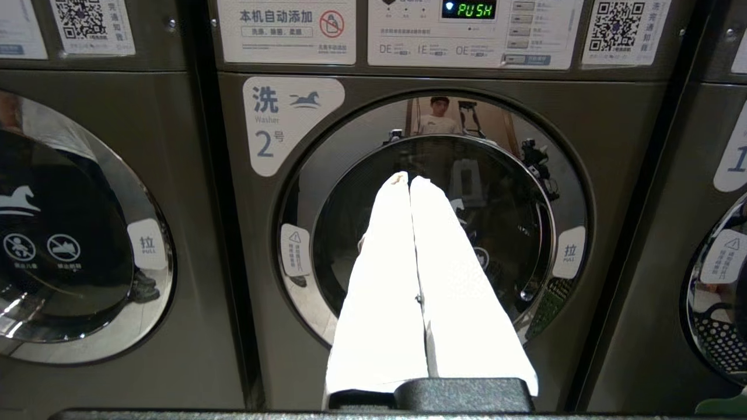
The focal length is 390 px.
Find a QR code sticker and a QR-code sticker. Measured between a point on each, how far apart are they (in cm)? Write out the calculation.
QR code sticker: pixel (615, 25), depth ≈ 51.5 cm
QR-code sticker: pixel (91, 19), depth ≈ 52.5 cm
Gap in the image plane ≈ 71.3 cm
Depth gap = 52.5 − 51.5 = 1.0 cm
Distance = √(gap in the image plane² + depth gap²) = √(71.3² + 1.0²) = 71.3 cm
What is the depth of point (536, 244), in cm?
66.1
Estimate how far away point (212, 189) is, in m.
0.67
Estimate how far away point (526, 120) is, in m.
0.57
